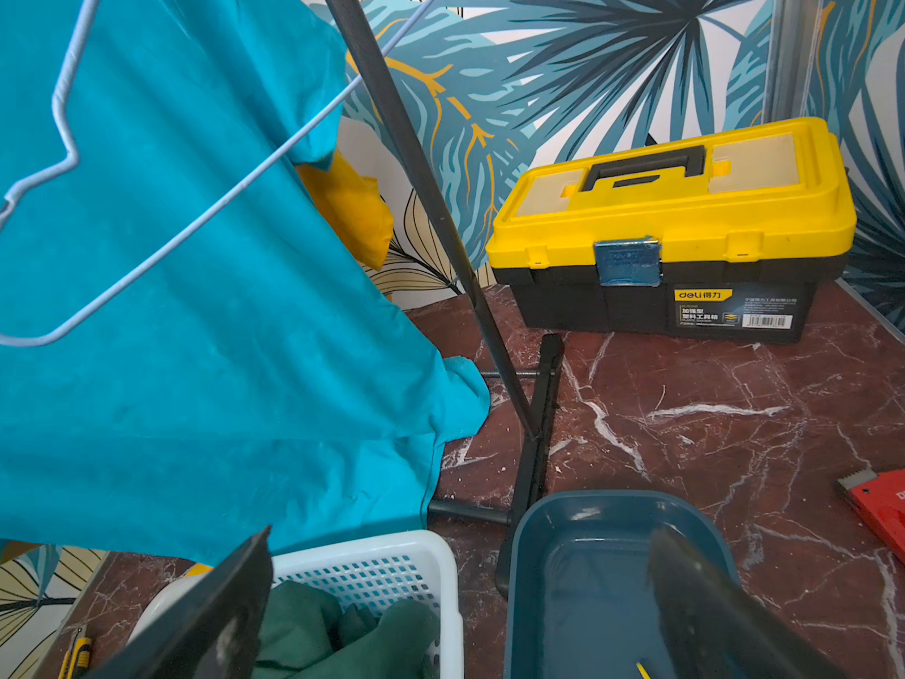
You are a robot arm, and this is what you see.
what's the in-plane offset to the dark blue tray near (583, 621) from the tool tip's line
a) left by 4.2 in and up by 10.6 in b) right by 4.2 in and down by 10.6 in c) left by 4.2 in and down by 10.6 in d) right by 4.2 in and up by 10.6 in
b
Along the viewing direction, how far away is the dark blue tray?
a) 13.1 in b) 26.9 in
a
